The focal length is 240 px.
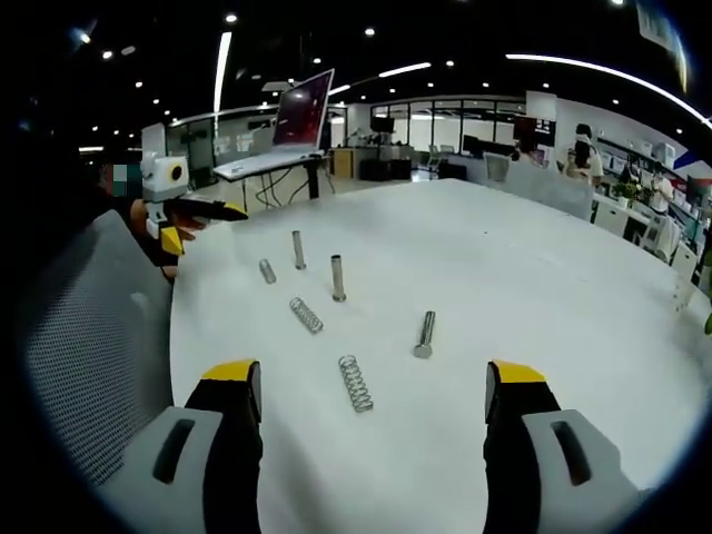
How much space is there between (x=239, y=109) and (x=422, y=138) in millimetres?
4443

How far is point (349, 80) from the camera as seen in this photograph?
4114 millimetres

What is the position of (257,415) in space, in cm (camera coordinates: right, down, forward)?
(-3.9, 5.6, 6.6)

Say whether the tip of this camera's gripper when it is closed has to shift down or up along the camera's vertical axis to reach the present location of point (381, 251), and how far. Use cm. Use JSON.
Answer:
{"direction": "up", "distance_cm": 8.0}

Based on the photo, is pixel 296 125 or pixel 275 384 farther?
pixel 296 125

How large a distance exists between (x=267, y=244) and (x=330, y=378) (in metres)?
0.331

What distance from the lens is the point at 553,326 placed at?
23.1 cm

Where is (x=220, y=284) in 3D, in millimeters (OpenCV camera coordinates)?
(-226, 34, 320)

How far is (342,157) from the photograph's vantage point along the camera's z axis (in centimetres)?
486.8

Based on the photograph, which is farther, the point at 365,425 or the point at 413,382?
the point at 413,382

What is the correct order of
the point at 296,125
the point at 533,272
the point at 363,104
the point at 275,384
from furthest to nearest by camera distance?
the point at 363,104 > the point at 296,125 > the point at 533,272 > the point at 275,384

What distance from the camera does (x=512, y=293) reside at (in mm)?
301

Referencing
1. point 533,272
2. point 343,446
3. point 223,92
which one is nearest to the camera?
point 343,446

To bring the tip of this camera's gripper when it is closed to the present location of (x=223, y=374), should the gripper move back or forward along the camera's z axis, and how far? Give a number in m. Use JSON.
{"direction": "back", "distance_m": 0.055}

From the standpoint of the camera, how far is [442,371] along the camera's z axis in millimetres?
199

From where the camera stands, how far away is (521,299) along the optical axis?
0.285m

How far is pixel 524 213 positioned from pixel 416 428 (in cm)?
81.8

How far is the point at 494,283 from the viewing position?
323 mm

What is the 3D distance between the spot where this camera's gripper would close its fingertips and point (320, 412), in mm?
82

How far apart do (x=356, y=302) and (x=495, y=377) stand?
9.04 inches

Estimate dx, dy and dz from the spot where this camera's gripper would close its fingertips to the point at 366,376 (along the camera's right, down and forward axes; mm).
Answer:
(-3, 42, 72)

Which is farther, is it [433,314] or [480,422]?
[433,314]

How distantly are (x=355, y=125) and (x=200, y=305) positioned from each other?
6105 mm

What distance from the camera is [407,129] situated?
5031mm

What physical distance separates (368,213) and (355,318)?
0.391 meters

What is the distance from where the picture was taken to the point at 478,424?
14.4cm

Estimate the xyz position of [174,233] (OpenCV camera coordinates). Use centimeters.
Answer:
(-19.9, -3.0, 18.5)
